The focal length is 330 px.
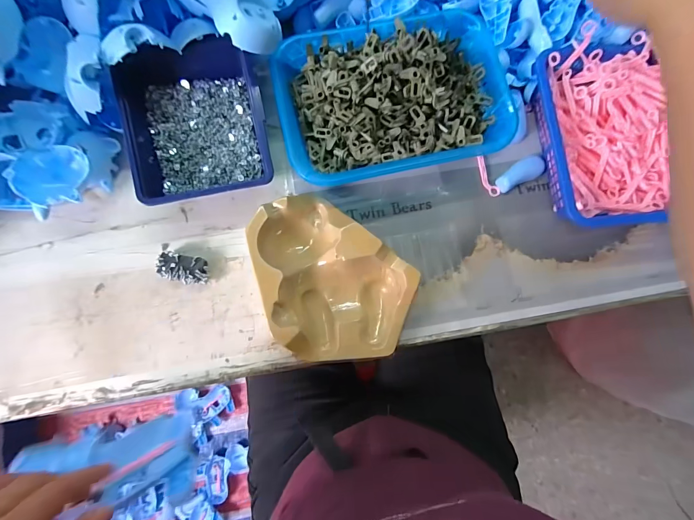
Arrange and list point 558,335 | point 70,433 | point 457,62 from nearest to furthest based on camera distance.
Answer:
1. point 457,62
2. point 70,433
3. point 558,335

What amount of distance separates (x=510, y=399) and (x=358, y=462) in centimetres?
86.9

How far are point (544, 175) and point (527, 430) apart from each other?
3.139ft

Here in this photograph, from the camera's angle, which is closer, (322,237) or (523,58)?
(322,237)

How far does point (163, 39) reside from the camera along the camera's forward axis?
33.3 centimetres

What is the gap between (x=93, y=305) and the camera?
0.372 meters

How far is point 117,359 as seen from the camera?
1.189 ft

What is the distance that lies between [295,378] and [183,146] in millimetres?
341

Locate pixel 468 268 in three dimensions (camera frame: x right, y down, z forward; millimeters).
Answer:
(145, 10, 393)

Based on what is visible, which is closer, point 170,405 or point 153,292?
point 153,292

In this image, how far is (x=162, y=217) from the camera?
0.395 meters

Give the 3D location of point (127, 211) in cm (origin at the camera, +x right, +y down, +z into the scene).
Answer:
(-26.5, -5.9, 39.7)

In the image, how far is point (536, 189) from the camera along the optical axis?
413mm

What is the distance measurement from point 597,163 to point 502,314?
0.673 ft

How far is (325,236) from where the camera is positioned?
0.361 meters

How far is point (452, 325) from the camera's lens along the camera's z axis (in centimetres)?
38.0

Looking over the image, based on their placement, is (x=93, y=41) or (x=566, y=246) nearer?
(x=93, y=41)

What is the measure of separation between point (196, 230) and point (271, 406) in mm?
267

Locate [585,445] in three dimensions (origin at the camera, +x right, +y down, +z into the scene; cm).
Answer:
(75.3, 58.7, 103.5)

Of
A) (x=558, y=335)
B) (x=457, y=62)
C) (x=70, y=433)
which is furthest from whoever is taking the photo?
(x=558, y=335)

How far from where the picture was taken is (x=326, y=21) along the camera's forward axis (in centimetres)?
40.7

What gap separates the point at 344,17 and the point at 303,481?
56.0 centimetres

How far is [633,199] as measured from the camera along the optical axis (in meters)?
0.376
